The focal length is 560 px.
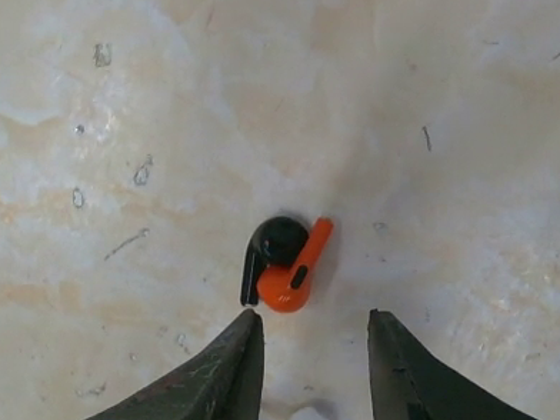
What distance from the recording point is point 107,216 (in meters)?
0.19

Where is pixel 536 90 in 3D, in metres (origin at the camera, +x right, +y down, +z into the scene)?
(0.075, -0.035, 0.159)

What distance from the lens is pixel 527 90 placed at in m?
0.16

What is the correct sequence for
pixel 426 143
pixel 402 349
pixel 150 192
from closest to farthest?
pixel 402 349, pixel 426 143, pixel 150 192

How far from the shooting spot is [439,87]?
0.17 m

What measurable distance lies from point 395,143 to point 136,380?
0.395 feet

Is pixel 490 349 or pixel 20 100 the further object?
pixel 20 100

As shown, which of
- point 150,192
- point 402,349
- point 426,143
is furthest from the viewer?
point 150,192

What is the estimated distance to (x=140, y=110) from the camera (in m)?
0.18

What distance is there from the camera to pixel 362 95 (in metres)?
0.17

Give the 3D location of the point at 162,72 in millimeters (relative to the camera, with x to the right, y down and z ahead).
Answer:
(-36, -43, 182)

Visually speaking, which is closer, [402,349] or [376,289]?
[402,349]

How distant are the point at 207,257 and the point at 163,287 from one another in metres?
0.02

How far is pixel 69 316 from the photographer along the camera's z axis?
200 mm

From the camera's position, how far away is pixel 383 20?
0.17 meters

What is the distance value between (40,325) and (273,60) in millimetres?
123

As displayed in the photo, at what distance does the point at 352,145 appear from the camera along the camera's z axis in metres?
0.17

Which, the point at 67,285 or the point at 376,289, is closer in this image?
the point at 376,289

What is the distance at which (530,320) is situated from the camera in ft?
0.55

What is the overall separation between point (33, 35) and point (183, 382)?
0.466ft

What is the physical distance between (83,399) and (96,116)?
0.10 metres

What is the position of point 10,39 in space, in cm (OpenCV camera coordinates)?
(-8.6, -5.5, 19.1)

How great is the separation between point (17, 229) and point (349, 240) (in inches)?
4.49
